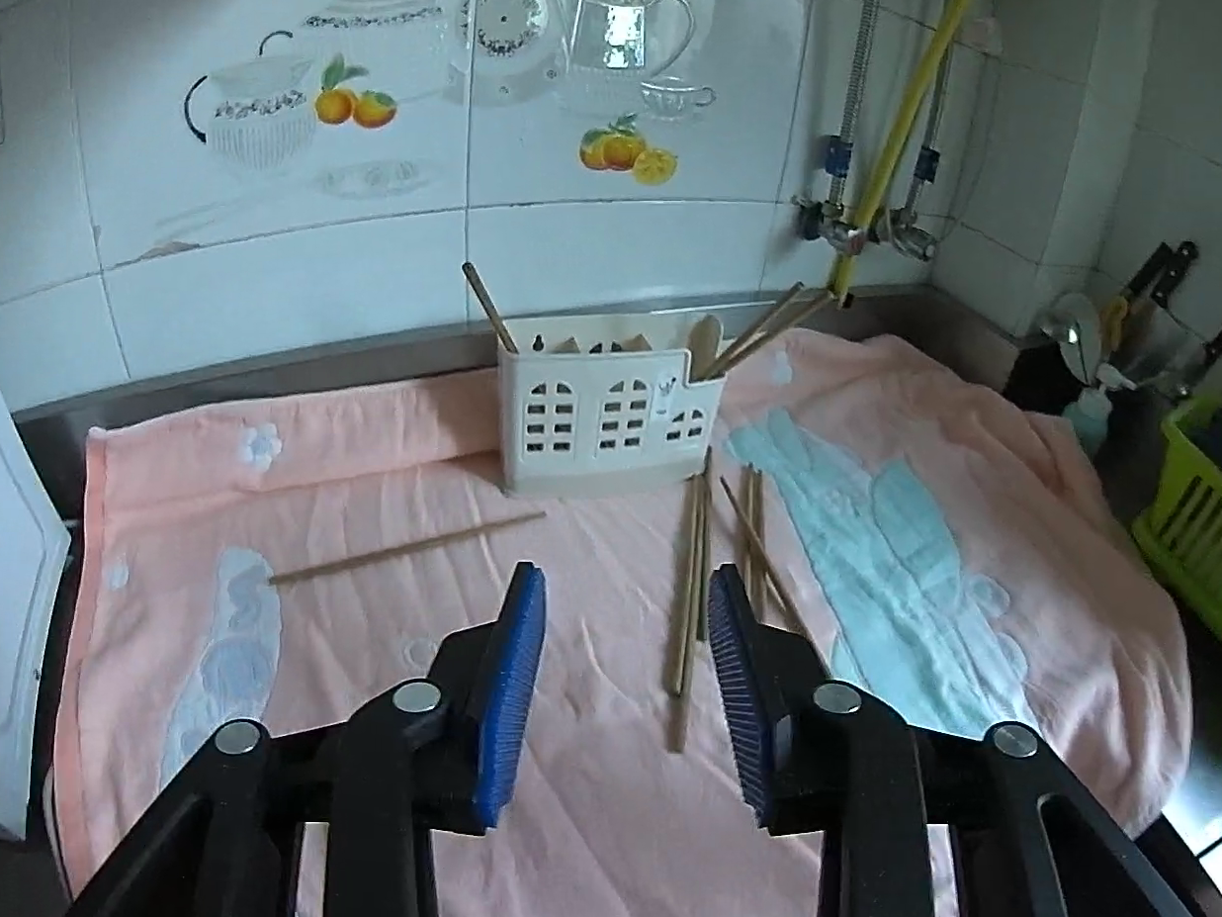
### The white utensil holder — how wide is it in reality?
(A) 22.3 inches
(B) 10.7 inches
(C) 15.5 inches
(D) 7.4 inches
(D) 7.4 inches

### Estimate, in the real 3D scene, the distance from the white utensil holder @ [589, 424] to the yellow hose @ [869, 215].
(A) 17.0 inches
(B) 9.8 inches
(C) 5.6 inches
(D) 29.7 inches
(A) 17.0 inches

